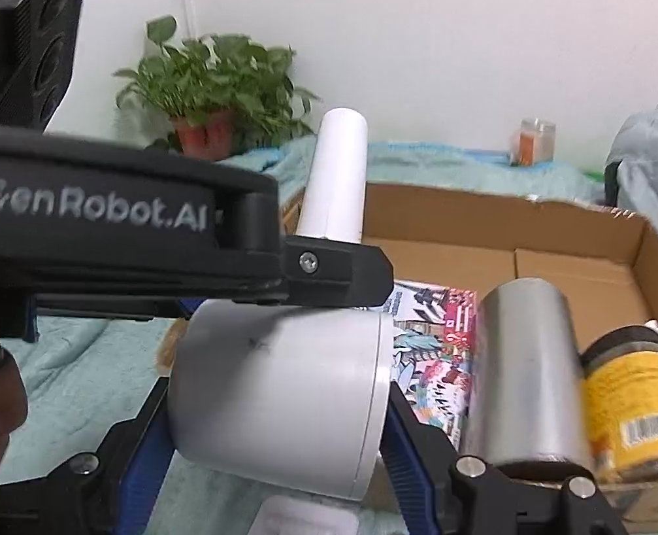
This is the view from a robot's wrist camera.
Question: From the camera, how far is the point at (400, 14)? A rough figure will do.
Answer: Around 0.81 meters

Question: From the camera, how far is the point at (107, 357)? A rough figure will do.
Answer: Around 0.35 meters

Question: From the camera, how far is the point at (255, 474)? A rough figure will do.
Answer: Around 0.10 meters

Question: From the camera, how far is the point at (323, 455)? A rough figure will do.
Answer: Around 0.09 meters

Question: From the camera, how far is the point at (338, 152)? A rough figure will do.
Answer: Around 0.18 meters

